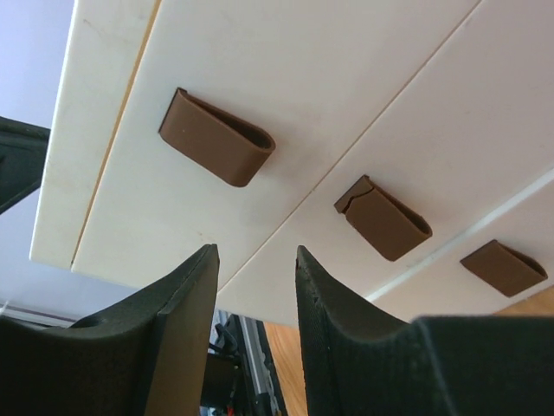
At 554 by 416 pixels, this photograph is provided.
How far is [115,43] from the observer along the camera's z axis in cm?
11.4

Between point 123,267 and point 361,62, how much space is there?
15.2 centimetres

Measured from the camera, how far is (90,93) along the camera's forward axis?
0.12m

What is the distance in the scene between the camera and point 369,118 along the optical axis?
127 millimetres

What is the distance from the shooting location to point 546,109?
13.2cm

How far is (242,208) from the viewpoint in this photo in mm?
158

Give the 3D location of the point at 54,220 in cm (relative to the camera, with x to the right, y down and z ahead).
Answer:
(-10.4, 0.6, 17.0)

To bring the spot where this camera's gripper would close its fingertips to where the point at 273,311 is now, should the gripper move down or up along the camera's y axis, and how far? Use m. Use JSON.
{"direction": "down", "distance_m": 0.043}

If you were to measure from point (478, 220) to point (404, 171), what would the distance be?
54 millimetres

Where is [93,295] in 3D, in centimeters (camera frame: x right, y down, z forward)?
(-36.1, 17.2, 72.2)

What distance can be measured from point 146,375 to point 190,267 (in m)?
0.05

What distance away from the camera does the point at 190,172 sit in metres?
0.15

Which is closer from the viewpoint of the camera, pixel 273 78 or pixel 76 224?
pixel 273 78

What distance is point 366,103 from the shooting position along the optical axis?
0.12 meters

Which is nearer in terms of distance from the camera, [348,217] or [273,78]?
[273,78]

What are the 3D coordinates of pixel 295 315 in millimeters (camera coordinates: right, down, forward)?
(11, 66, 228)

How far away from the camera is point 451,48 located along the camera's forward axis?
0.12 metres

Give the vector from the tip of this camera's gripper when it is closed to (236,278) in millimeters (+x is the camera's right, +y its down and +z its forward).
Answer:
(-12, 18, 46)

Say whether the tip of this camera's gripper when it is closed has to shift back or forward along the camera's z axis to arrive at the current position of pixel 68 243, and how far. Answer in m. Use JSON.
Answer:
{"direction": "forward", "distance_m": 0.030}

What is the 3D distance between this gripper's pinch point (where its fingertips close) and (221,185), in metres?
0.03

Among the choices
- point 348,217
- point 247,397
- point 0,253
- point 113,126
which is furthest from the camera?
point 0,253

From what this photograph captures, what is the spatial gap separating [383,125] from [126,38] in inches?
3.46

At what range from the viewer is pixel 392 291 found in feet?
0.67

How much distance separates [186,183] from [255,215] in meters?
0.03

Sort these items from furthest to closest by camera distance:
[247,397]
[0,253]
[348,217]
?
[0,253] → [247,397] → [348,217]

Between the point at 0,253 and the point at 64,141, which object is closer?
the point at 64,141
